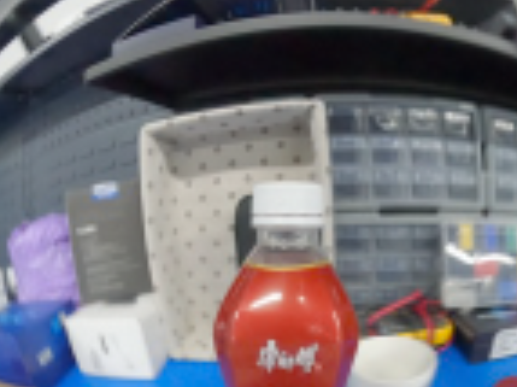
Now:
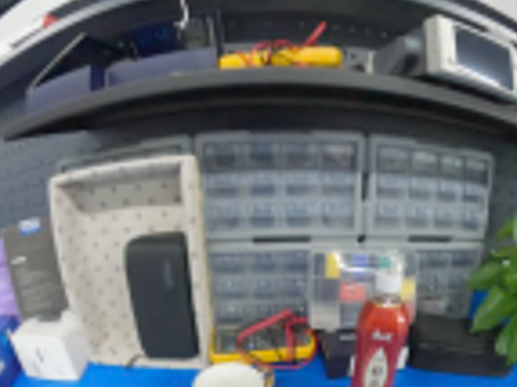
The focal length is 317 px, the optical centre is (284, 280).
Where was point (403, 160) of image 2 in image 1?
[511, 133]
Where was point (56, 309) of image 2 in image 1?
[129, 292]
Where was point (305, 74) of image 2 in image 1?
[430, 27]
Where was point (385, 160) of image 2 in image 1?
[497, 132]
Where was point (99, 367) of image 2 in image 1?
[183, 363]
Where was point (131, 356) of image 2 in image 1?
hidden
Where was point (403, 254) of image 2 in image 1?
out of view
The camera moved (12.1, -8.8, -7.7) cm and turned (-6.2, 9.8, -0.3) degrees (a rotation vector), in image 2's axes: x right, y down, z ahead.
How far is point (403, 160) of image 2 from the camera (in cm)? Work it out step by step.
Same point in image 1: (511, 133)
Lens distortion: too large to triangulate
Depth ≈ 50.4 cm
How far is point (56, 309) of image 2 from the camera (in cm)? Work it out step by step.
Same point in image 1: (129, 292)
Lens distortion: too large to triangulate
Depth ≈ 50.9 cm
